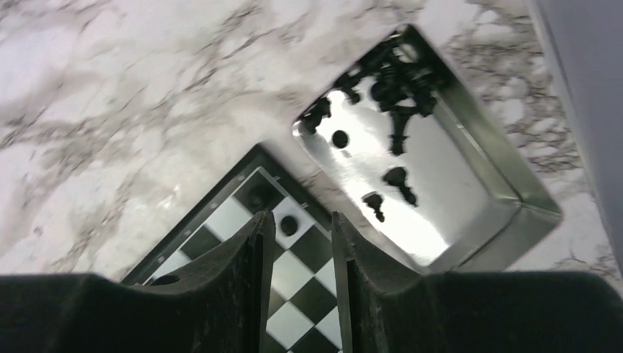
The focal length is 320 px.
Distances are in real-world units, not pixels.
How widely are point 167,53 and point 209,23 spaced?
0.137 ft

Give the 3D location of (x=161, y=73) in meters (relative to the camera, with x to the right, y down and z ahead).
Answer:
(-0.124, -0.086, 0.260)

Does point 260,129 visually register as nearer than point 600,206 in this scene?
Yes

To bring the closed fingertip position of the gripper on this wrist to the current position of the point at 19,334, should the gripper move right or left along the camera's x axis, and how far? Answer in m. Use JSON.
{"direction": "left", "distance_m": 0.023}

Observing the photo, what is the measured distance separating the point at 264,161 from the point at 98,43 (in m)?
0.166

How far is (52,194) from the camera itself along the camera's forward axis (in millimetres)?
268

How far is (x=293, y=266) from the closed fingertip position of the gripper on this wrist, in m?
0.129

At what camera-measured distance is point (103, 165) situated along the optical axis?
267 millimetres

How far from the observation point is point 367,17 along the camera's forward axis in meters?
0.260

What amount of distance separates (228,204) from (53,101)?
16.9 cm

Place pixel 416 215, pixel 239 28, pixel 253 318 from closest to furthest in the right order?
pixel 253 318 → pixel 239 28 → pixel 416 215

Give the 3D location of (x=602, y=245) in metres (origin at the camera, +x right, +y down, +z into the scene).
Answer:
(0.266, 0.062, 0.290)

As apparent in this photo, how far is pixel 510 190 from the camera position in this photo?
10.95 inches

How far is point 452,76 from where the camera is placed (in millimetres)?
245

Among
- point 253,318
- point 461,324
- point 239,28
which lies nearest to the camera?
point 461,324

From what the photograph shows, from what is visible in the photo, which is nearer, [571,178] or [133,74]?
[133,74]

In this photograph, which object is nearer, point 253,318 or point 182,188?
point 253,318

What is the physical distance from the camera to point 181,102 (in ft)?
0.863

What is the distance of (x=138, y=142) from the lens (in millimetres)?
266

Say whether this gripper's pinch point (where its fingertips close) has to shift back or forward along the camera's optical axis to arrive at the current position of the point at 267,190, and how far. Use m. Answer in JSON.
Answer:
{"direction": "forward", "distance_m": 0.107}

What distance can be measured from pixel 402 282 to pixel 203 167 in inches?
9.16

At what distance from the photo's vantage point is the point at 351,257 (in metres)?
0.090

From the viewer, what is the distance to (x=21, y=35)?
25.3cm

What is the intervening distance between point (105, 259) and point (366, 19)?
0.302m

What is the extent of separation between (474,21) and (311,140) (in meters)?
0.168

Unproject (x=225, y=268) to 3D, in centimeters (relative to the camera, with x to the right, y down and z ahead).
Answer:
(-2.3, 2.3, 8.2)

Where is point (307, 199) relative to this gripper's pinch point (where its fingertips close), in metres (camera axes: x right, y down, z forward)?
(0.001, -0.002, 0.111)
